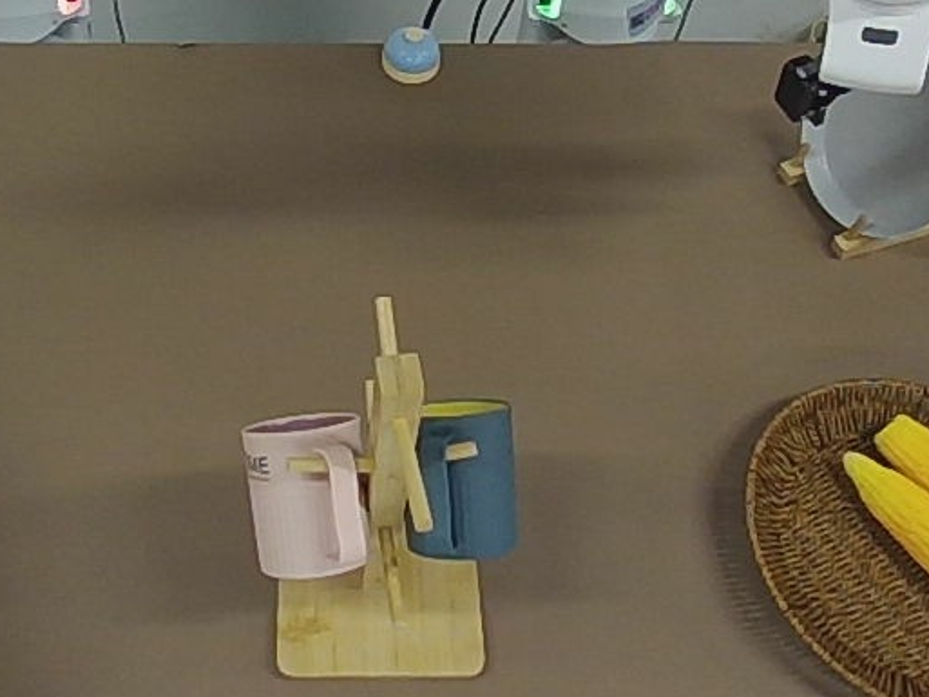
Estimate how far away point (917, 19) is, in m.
0.730
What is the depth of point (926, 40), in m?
0.729
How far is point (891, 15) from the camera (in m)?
0.735
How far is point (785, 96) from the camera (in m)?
0.893
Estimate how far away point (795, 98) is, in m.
0.868
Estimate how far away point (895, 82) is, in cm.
73.7
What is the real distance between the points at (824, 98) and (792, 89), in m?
0.034
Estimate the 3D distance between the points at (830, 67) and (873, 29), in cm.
3.5
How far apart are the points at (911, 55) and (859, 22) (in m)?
0.039
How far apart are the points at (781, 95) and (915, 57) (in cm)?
15.8
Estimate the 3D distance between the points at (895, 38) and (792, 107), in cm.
15.6
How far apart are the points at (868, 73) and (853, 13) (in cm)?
4.2
